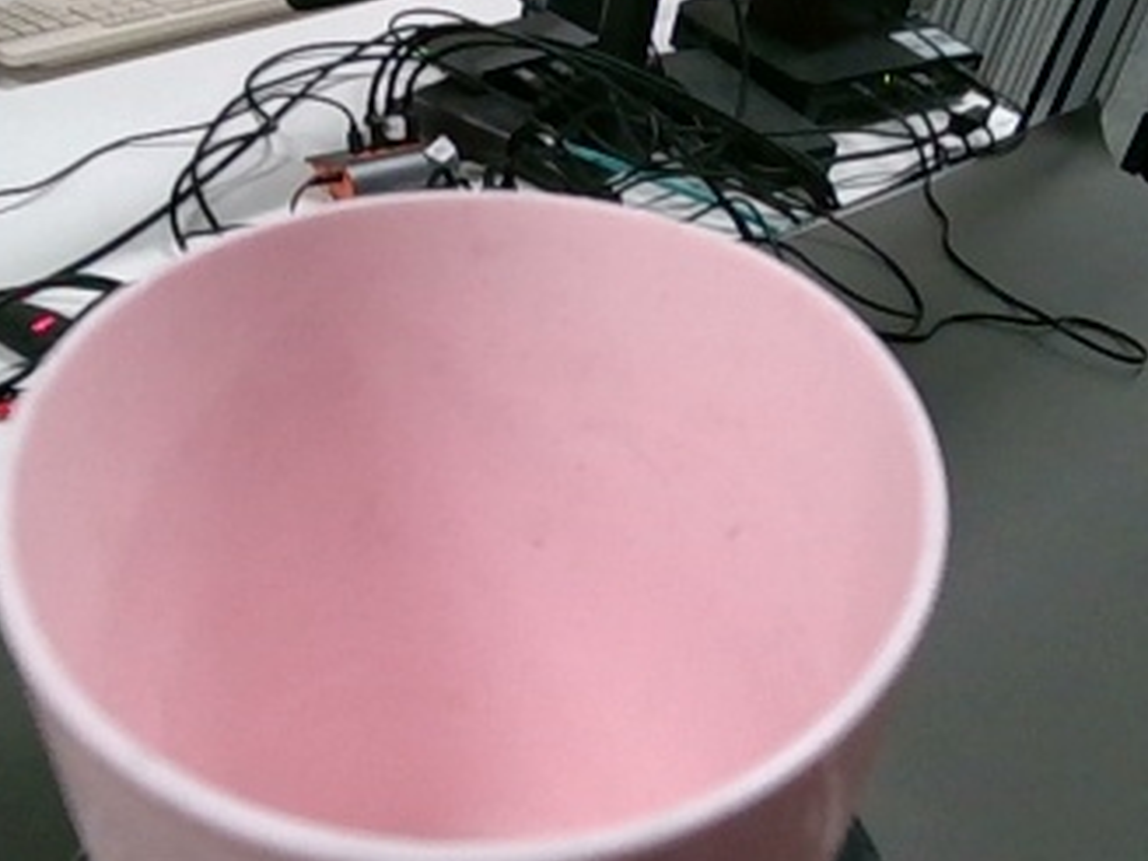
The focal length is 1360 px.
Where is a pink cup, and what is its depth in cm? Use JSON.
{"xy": [470, 652], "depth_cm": 15.8}
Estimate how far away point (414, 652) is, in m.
0.156
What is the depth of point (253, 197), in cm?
93.1
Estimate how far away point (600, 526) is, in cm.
14.7
